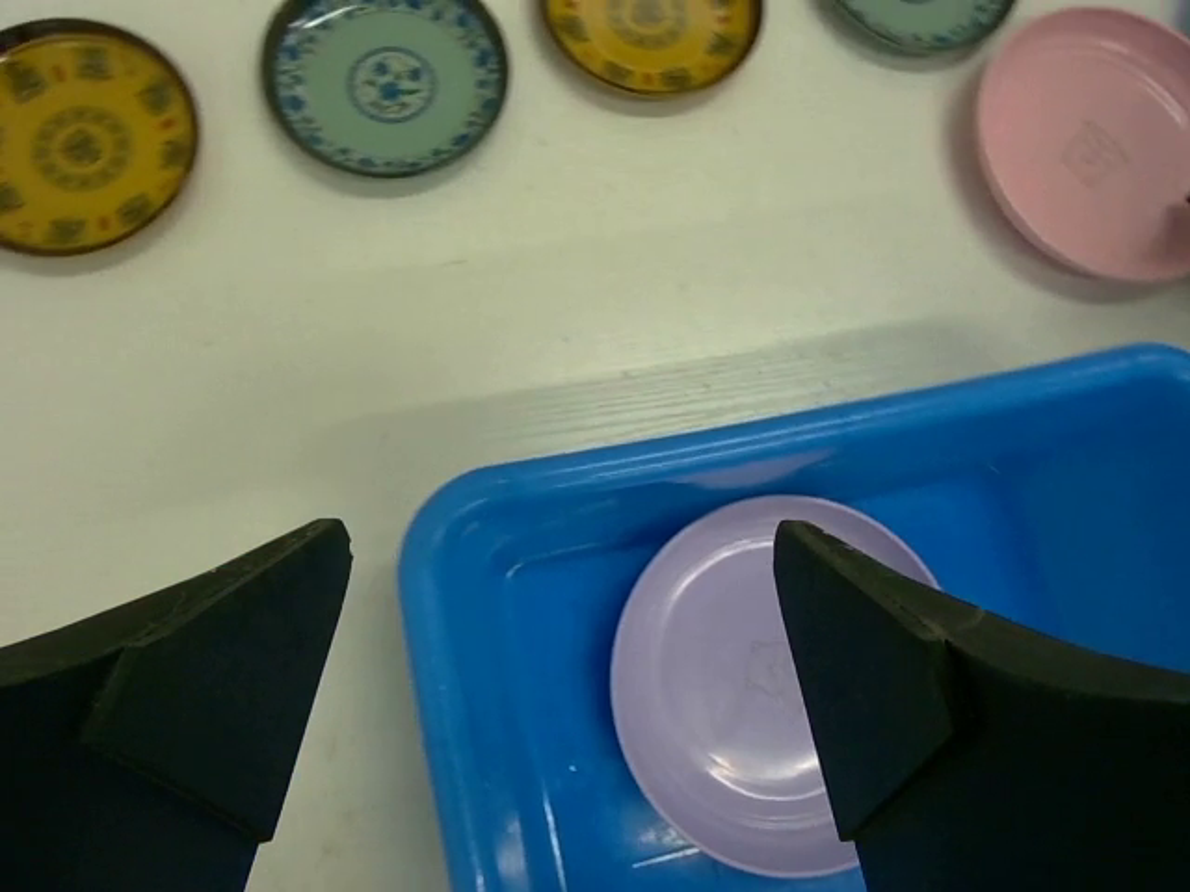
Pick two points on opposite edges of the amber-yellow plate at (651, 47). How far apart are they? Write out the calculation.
True size ≈ 12.4 cm
Edges: (562, 48), (750, 48)
Apparent size = 750 − 562 = 188 px
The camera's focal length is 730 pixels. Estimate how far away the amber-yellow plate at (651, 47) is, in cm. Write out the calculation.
Distance from the camera = focal length × true size / apparent size = 730 × 12.4 / 188 = 48.1 cm
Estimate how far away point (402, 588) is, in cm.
28.7
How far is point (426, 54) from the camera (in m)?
0.458
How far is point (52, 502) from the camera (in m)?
0.393
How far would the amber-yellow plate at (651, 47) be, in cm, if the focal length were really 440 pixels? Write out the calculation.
Distance from the camera = focal length × true size / apparent size = 440 × 12.4 / 188 = 29.0 cm
